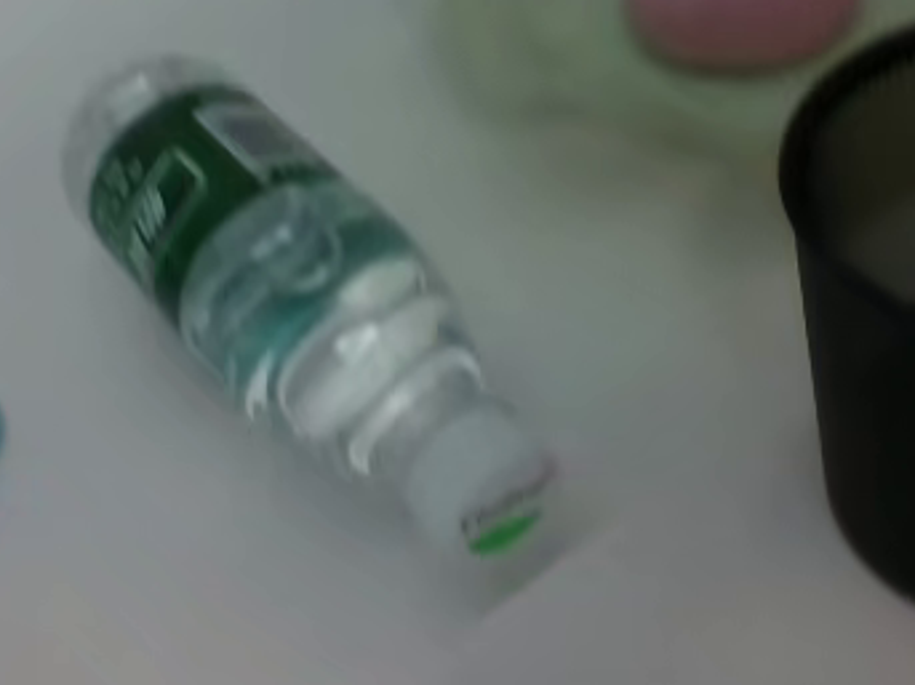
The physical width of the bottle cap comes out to 3 cm.
